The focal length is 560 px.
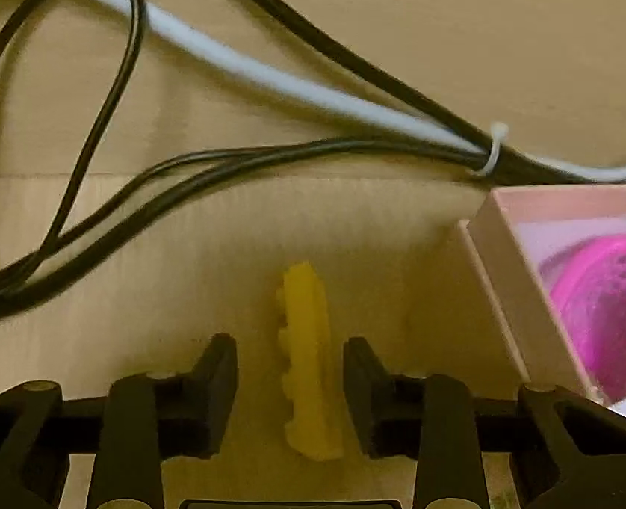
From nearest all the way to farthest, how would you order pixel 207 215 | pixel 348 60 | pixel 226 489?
pixel 226 489 → pixel 348 60 → pixel 207 215

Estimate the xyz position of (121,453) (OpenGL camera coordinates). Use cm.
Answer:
(-2.7, -2.9, -7.3)

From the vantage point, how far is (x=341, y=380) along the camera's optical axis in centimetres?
17.1

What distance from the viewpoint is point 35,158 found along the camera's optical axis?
0.18 metres

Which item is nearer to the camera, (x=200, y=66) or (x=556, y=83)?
(x=200, y=66)

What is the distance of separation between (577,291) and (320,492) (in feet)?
0.31

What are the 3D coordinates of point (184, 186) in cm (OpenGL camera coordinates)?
(-4.6, 2.4, -19.6)

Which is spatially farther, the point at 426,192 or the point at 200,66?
the point at 426,192

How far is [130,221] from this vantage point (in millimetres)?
186

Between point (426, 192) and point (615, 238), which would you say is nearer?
point (615, 238)

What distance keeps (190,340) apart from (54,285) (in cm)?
4.8

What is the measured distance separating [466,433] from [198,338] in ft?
0.35

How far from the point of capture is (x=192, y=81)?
179mm

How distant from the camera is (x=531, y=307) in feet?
0.43

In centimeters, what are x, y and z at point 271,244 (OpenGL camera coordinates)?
(-1.5, 0.3, -20.0)

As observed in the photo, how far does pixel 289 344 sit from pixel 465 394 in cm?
8.4

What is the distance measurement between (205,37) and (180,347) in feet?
0.30

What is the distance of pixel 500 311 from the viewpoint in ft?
0.46

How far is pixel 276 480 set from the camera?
15.0 cm

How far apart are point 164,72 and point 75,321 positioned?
0.09m

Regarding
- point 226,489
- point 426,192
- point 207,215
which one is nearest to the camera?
point 226,489

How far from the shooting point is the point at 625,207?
167mm

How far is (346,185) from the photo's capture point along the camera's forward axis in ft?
0.73
